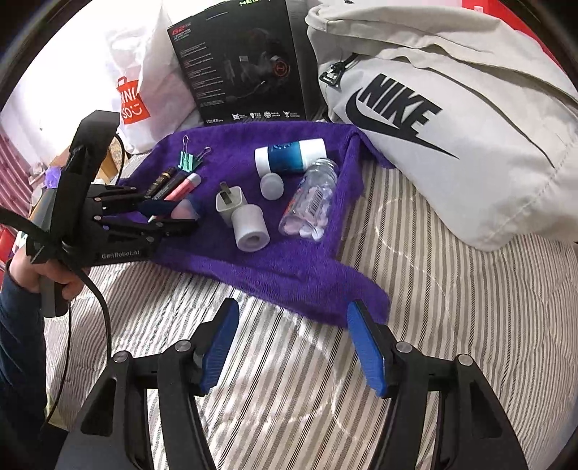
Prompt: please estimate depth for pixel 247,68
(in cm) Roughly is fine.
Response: The depth is 25 centimeters.

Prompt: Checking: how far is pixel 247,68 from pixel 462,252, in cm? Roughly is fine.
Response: Roughly 37 centimeters.

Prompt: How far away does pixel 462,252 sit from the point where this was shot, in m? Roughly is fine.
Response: Pixel 462,252 sits about 0.17 meters away.

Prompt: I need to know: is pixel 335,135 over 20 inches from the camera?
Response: Nope.

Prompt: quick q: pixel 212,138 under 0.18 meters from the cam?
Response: Nope.

